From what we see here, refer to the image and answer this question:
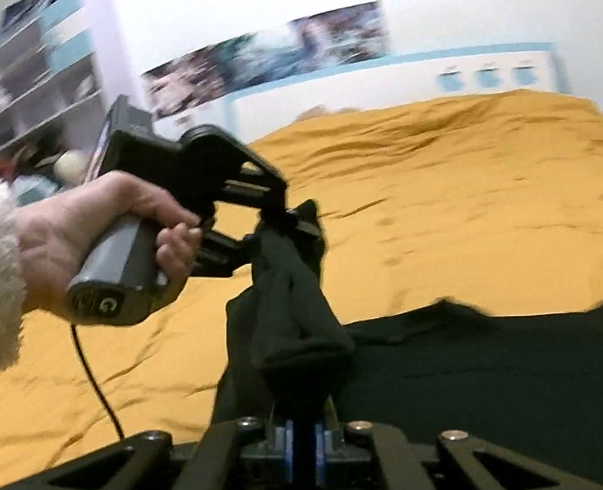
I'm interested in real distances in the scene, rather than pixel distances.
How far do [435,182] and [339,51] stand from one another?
3.575 ft

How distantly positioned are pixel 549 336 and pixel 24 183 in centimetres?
260.7

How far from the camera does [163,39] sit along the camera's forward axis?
6.983 ft

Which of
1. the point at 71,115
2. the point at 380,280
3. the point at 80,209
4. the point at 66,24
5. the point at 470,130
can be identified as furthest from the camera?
the point at 71,115

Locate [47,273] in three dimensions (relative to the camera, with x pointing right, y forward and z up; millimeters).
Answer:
(-131, 199, -11)

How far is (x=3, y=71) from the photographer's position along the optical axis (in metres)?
2.147

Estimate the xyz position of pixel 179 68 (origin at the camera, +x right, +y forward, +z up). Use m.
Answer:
(-0.647, 2.162, 0.963)

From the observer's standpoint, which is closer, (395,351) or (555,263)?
(395,351)

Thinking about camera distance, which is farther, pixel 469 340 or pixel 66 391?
pixel 66 391

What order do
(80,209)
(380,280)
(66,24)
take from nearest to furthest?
(80,209) → (380,280) → (66,24)

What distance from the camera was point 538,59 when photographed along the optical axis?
166.1 centimetres

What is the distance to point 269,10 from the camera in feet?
6.422

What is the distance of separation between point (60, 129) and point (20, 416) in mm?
2483

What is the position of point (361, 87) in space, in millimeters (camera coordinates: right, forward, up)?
(271, 1932, 739)

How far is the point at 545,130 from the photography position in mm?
1378

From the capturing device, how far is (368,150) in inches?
62.26

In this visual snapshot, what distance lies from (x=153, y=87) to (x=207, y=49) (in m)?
0.382

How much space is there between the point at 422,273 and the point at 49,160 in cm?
251.0

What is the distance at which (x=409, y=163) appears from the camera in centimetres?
149.0

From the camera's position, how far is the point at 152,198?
0.855 feet

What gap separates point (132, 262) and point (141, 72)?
2.369 metres

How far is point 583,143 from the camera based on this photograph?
125.0cm

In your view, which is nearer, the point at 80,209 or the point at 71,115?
the point at 80,209
